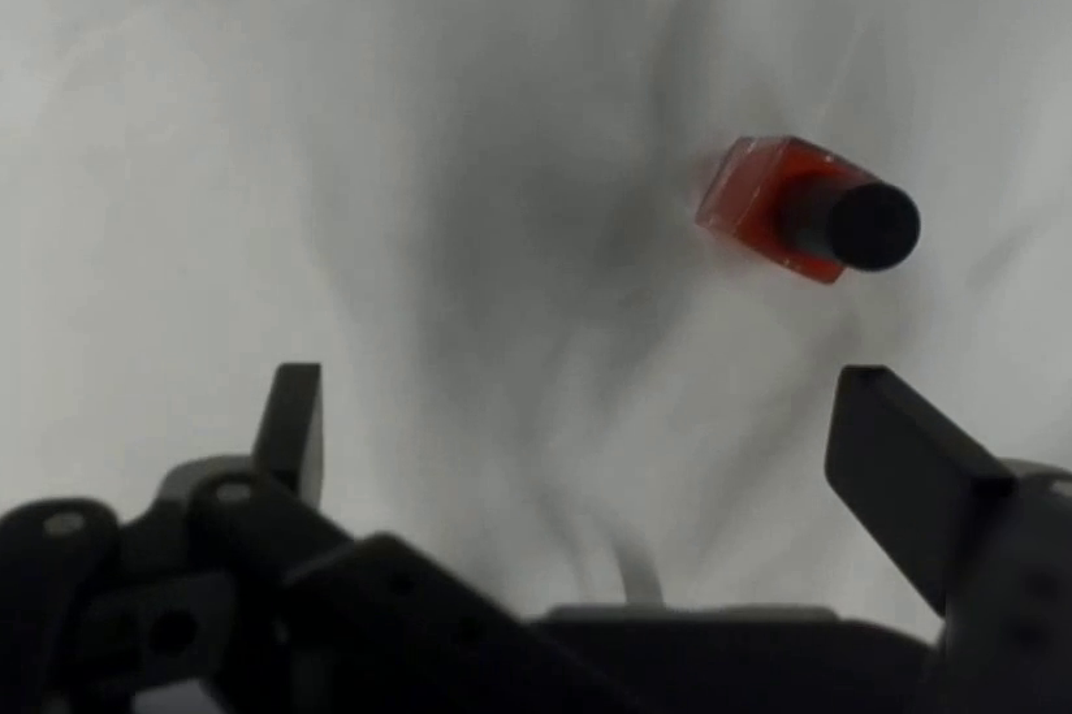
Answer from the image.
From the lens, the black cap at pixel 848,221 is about 18.2 cm away.
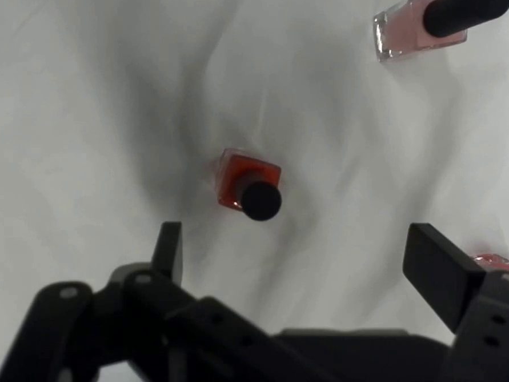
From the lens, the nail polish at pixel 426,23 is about 20.0 cm away.
